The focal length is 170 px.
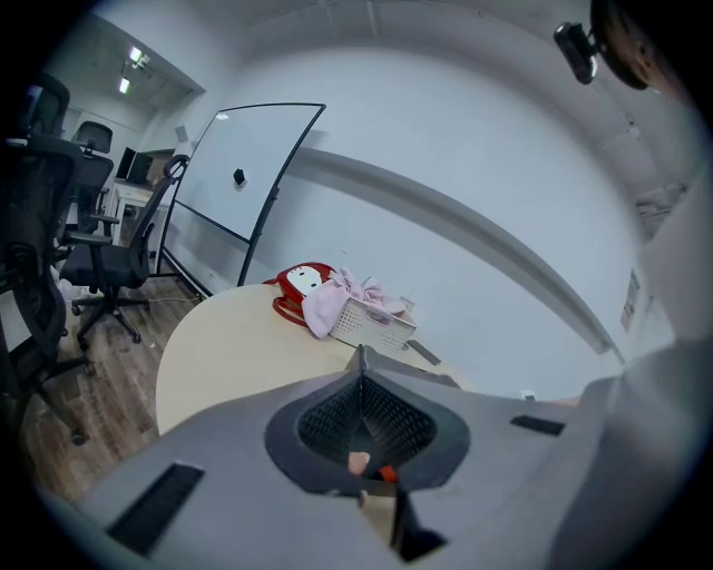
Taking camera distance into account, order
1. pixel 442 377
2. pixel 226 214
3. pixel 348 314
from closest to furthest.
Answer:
pixel 442 377, pixel 348 314, pixel 226 214

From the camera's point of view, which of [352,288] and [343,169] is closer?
[352,288]

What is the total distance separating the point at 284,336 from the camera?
38.2 cm

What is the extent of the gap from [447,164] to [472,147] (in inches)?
8.64

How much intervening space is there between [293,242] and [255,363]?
3.005 ft

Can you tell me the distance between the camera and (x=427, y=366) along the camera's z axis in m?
0.57

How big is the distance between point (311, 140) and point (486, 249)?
123.6 centimetres

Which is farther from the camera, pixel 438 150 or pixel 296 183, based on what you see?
pixel 296 183

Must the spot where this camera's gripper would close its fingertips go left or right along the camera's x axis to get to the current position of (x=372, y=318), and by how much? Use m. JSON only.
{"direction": "right", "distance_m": 0.031}

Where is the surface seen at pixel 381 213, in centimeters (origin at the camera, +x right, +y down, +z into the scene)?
(13.3, -42.4, 92.7)

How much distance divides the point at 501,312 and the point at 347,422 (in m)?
1.17

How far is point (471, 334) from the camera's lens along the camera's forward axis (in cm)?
88.7

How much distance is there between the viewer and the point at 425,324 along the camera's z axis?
93.6cm

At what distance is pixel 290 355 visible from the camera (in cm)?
33.0

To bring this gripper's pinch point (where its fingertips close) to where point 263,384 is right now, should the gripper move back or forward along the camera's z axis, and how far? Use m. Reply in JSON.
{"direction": "forward", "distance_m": 0.122}

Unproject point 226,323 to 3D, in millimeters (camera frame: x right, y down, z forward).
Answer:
(-293, 84, 313)

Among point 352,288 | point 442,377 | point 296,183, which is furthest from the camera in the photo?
point 296,183

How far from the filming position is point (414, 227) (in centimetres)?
90.1

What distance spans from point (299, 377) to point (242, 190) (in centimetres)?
103.0

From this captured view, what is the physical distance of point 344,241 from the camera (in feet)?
3.22

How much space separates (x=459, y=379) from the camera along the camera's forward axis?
571 mm

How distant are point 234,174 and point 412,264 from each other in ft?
3.85

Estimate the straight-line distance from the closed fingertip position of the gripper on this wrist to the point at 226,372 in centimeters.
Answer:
25.8

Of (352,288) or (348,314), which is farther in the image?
(352,288)

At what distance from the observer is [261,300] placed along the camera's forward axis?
1.602 ft

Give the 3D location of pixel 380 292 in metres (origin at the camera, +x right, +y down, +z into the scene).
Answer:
(0.072, 0.021, 0.553)

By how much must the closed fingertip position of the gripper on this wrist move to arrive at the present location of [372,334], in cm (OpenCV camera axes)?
(3.2, 8.6, 35.8)
